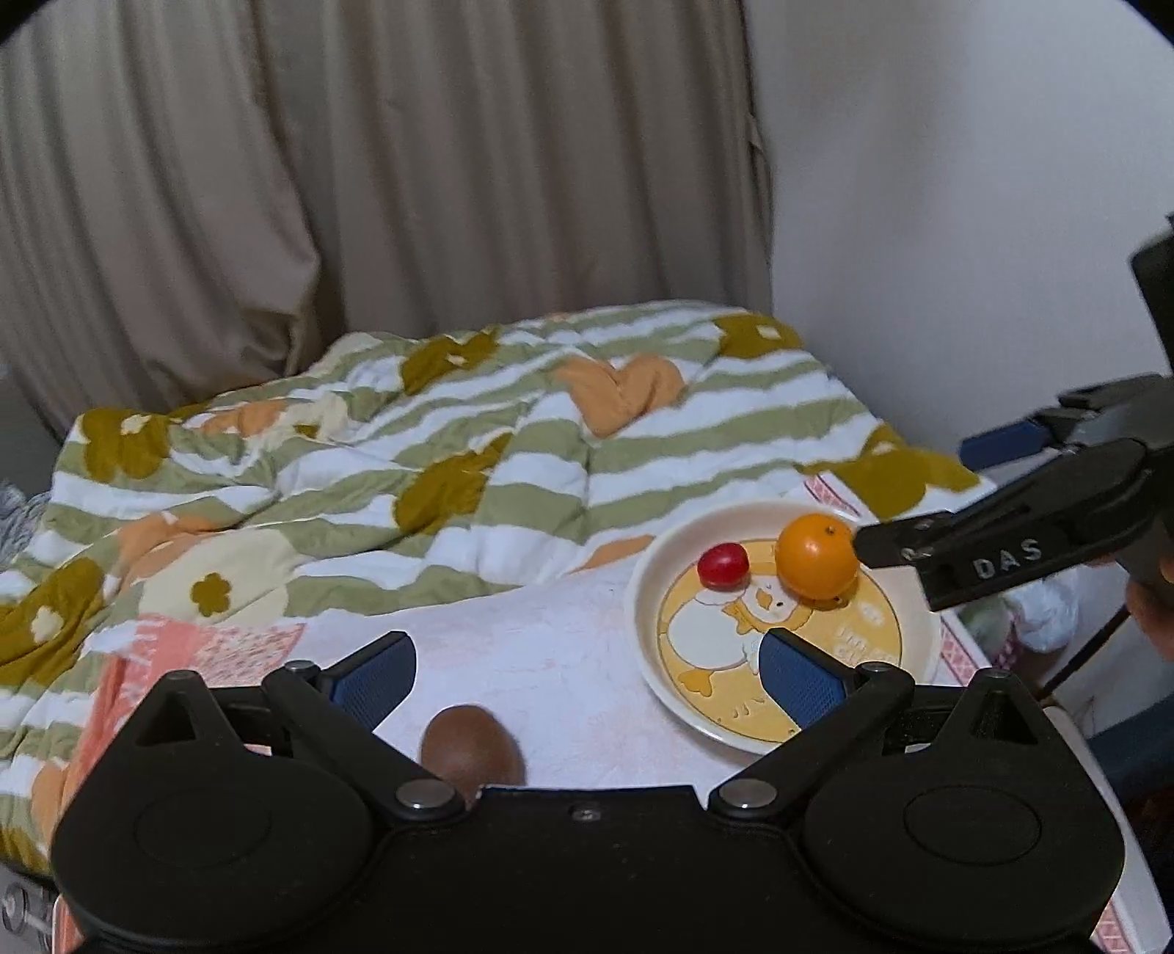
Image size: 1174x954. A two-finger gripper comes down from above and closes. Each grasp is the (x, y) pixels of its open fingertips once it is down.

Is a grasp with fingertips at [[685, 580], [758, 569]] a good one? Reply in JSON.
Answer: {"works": true}

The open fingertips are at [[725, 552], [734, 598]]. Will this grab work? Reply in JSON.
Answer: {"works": true}

